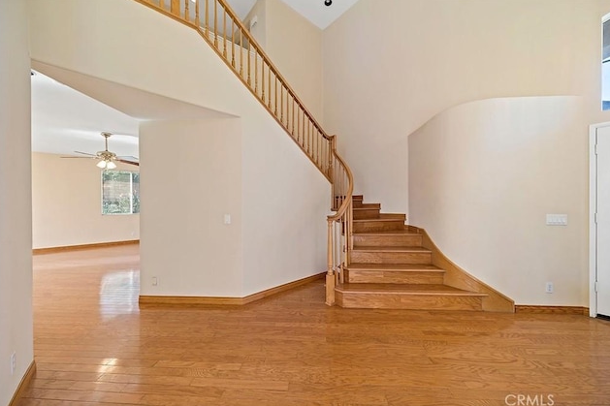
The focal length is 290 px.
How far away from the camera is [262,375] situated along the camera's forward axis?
2.13 meters

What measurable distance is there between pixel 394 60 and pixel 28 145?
201 inches

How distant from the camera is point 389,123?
520cm

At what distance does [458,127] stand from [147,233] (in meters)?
4.12

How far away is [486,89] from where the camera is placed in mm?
4226

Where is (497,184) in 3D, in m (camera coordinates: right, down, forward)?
(2.19, -0.21, 3.36)

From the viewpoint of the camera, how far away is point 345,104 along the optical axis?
5869 mm

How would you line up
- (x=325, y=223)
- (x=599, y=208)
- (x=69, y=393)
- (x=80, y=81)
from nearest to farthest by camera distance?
(x=69, y=393)
(x=80, y=81)
(x=599, y=208)
(x=325, y=223)

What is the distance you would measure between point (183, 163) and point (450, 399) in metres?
3.53

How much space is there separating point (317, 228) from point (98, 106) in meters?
3.54

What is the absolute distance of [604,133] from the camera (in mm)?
3117

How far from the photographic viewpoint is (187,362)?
7.55 feet

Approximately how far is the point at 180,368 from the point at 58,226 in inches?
322

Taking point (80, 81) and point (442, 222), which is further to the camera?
point (442, 222)

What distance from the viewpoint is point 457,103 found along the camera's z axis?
4.46 m

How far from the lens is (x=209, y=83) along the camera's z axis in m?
3.24

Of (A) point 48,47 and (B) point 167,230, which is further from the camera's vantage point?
(B) point 167,230

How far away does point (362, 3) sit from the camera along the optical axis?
5.56 meters

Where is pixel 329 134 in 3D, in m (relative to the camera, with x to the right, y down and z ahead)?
(0.50, -1.43, 6.12)

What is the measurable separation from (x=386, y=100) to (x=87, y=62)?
4.36m

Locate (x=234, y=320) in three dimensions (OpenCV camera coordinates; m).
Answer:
(-0.76, 1.26, 3.16)

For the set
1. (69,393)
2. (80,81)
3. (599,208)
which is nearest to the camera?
(69,393)
